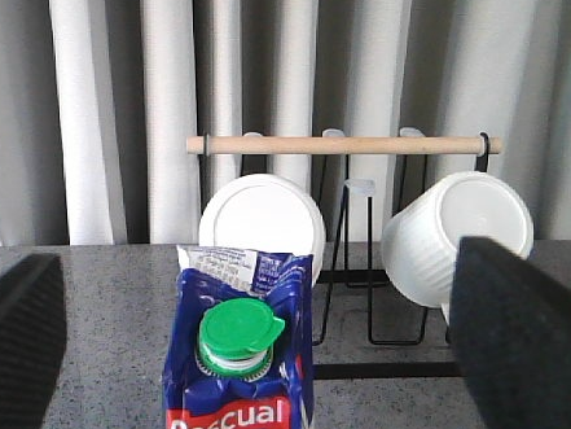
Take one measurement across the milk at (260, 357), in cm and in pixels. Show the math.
Actual size: about 6.0 cm
Edges: (166, 357), (311, 357)
Size in pixels = 311 - 166 = 145 px
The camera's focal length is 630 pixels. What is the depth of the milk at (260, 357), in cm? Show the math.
Depth = focal length * actual size / size in pixels = 630 * 6.0 / 145 = 26.1 cm
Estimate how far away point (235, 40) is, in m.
0.598
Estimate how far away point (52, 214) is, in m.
0.694
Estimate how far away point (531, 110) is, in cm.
68.5
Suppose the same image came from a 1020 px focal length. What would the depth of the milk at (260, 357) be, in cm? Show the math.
Depth = focal length * actual size / size in pixels = 1020 * 6.0 / 145 = 42.2 cm
